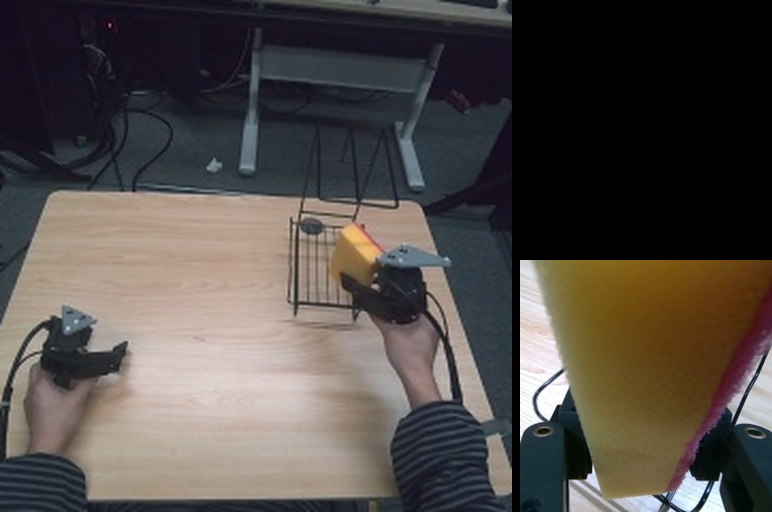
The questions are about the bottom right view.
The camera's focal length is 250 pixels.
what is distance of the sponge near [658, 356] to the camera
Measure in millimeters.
Estimated at 38 millimeters.

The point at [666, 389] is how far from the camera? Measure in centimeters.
It's roughly 4 centimeters from the lens.

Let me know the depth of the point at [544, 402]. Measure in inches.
Maybe 10 inches.

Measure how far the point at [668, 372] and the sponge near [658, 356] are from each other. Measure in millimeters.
Roughly 4 millimeters in a straight line.

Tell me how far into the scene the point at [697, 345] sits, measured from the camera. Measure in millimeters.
Looks like 37 millimeters.

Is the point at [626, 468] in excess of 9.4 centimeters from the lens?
No

